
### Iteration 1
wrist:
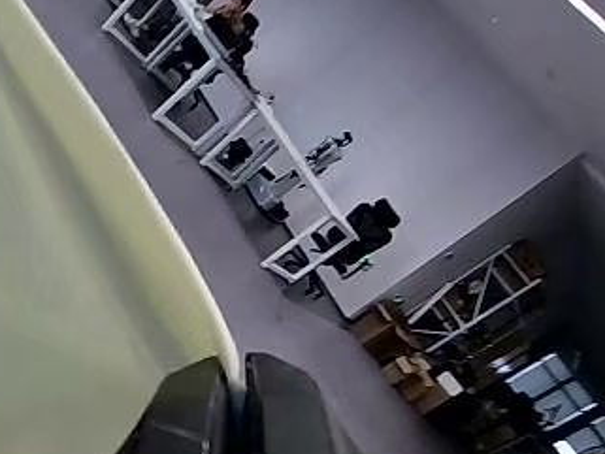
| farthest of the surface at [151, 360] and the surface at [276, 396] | The surface at [151, 360]. |
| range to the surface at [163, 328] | 9 centimetres. |

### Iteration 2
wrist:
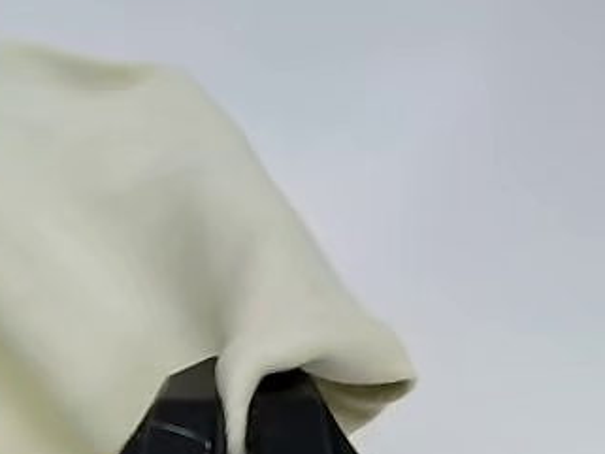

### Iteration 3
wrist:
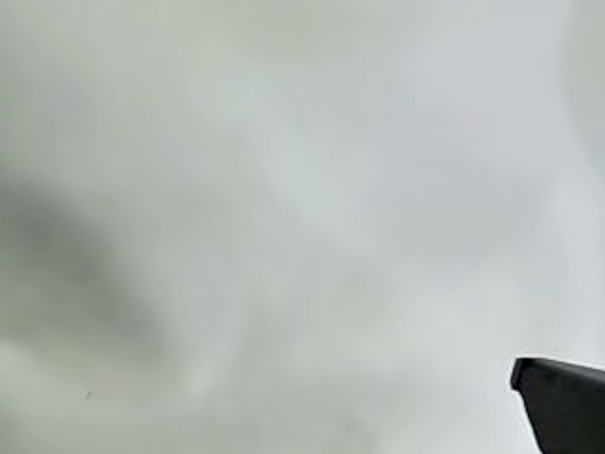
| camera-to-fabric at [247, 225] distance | 11 centimetres. |

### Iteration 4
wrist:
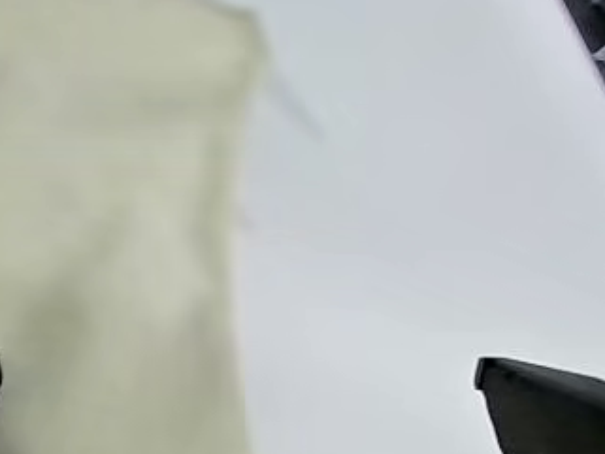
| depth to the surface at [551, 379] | 8 centimetres. |
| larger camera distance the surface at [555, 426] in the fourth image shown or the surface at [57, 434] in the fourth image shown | The surface at [57, 434] in the fourth image shown. |
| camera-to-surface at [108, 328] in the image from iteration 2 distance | 11 centimetres. |
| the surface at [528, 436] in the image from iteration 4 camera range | 9 centimetres. |
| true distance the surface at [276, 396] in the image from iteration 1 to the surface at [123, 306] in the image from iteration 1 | 4 centimetres. |
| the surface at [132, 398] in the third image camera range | 10 centimetres. |
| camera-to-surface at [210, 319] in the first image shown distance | 9 centimetres. |
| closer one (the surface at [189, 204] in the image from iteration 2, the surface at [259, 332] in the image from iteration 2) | The surface at [259, 332] in the image from iteration 2. |
